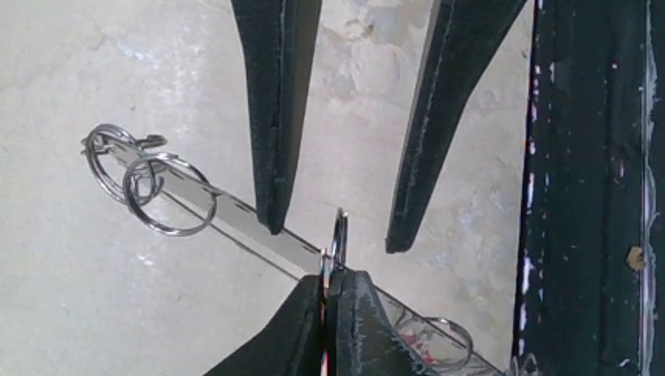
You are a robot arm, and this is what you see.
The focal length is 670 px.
Camera distance of the spot at (324,160)? (Unit: millimetres) Roughly is fine. Number only.
=> 371
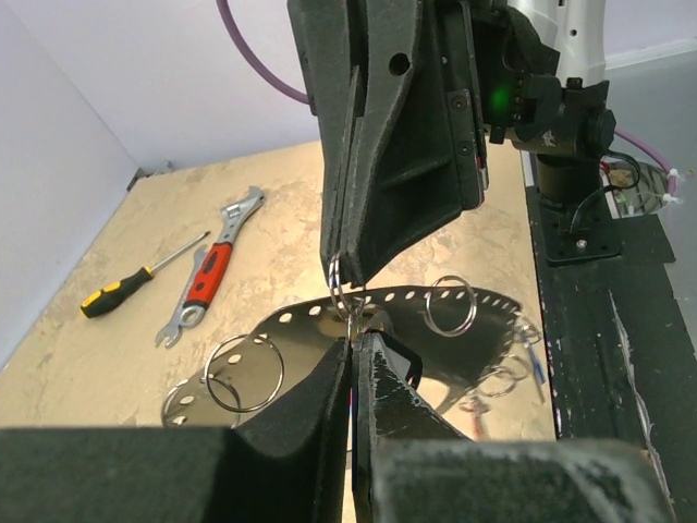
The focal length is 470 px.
Camera distance of the spot at (297,302)? (Unit: millimetres) Roughly is fine. Number only.
=> 552
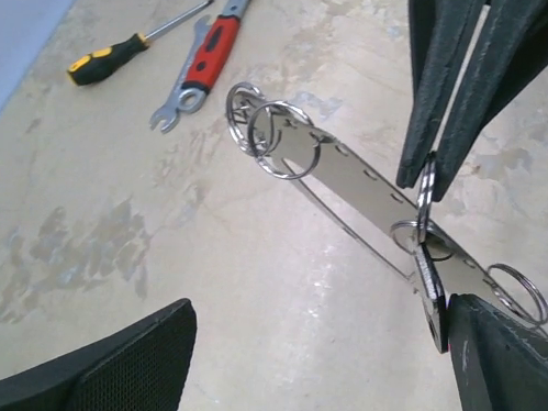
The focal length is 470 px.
Camera distance of the spot at (453,23)? (Unit: millimetres) Roughly is fine. Number only.
=> 100
